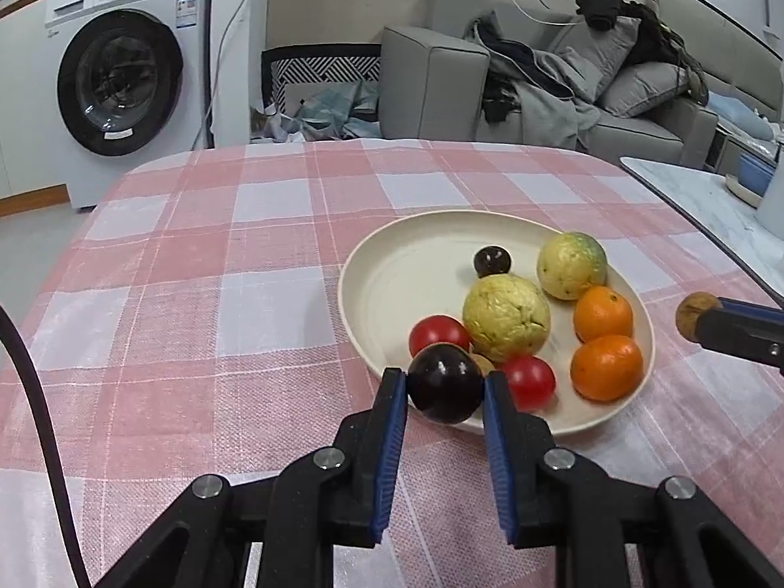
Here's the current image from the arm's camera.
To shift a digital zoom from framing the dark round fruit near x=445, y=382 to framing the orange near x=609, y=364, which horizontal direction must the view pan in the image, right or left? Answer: right
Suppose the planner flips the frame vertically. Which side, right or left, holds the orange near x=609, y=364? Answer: right
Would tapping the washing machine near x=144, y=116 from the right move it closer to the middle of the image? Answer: no
